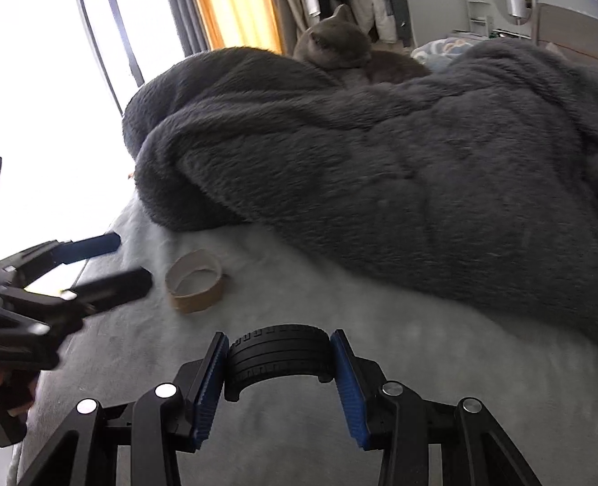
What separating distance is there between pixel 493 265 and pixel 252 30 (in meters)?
1.882

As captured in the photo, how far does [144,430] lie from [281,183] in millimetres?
159

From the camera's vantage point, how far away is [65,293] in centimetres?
9.4

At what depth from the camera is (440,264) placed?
153mm

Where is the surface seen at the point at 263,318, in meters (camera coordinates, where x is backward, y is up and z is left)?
(-0.180, -0.050, 0.024)

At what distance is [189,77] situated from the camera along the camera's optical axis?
0.245 m

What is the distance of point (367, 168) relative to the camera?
0.175 m

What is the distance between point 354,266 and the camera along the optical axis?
7.48 inches

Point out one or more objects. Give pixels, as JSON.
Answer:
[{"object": "bed", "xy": [520, 382]}]

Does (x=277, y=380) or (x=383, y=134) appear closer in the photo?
(x=277, y=380)

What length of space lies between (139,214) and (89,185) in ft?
5.022

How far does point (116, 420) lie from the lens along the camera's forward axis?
2.20 inches

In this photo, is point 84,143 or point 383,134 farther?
point 84,143

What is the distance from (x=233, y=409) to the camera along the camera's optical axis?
129 mm

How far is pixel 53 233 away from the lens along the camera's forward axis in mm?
978

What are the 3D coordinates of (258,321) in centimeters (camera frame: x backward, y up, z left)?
(-17.8, -5.2, 2.7)

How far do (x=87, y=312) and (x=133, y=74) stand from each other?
92.45 inches

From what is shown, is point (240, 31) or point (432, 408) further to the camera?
point (240, 31)
